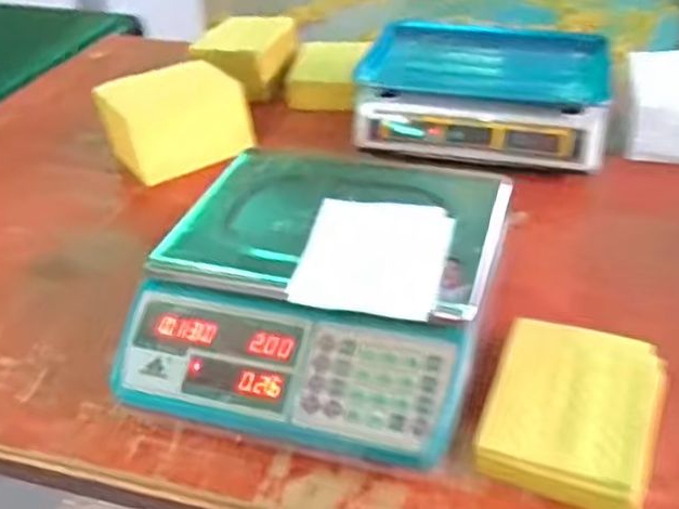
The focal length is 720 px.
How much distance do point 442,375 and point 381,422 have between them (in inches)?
2.38

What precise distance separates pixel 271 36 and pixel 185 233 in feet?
2.07

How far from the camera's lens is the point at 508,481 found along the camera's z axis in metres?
0.54

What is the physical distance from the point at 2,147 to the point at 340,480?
821 mm

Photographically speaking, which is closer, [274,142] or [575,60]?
[575,60]

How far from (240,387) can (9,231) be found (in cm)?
45.4

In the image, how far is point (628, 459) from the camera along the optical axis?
1.753ft

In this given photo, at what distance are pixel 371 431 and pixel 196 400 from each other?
6.03 inches

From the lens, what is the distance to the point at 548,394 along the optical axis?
1.919 ft

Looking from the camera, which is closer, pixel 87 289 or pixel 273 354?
pixel 273 354

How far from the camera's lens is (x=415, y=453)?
55.0cm

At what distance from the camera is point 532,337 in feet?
2.07

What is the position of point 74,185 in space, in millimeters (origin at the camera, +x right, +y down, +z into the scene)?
(-358, -93, 998)

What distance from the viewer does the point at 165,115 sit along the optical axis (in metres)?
0.93

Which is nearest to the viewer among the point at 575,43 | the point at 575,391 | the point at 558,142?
the point at 575,391

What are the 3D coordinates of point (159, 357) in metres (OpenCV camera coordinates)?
(-0.152, 0.087, 0.620)

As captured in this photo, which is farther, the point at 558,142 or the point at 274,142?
the point at 274,142

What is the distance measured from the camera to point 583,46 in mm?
970

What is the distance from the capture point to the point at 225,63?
111.7 centimetres

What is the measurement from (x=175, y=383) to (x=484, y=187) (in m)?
0.35

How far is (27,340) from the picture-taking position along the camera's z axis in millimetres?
719

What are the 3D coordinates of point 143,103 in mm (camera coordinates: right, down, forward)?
(-245, -189, 917)

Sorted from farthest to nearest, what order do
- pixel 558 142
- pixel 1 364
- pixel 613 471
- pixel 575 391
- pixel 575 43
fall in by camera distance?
pixel 575 43 → pixel 558 142 → pixel 1 364 → pixel 575 391 → pixel 613 471
